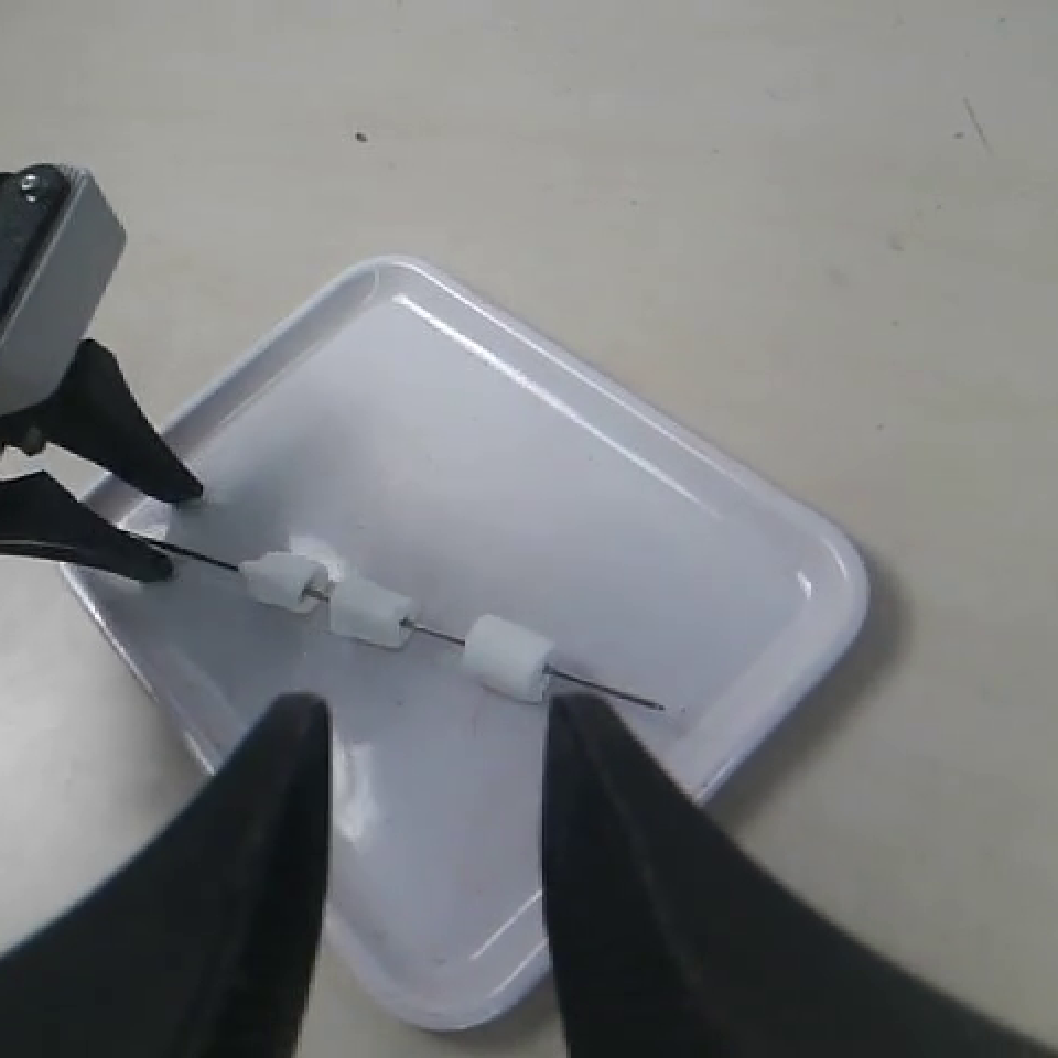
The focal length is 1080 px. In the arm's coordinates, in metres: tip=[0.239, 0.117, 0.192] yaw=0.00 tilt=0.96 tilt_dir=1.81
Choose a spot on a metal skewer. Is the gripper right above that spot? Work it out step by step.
Metal skewer: pixel (175, 549)
Where the gripper would land: (679, 1010)
Offset right in the image ≈ -0.172 m
Offset up in the image ≈ 0.162 m
Image right, in the arm's axes = (cos(yaw), sin(yaw)) = (cos(0.00), sin(0.00)) = (1.000, 0.000)
Image up, in the arm's axes = (-sin(yaw), cos(yaw)) = (0.000, 1.000)
Move = offset right · image right + offset up · image up = -0.172 · (1.000, 0.000) + 0.162 · (0.000, 1.000) = (-0.172, 0.162) m
Target = tip + move = (0.239, 0.117) + (-0.172, 0.162) = (0.067, 0.279) m
Length of the move = √((-0.172)² + 0.162²) = 0.236 m
Lined up (within 0.02 m)? 0.236 ≥ 0.02, so no
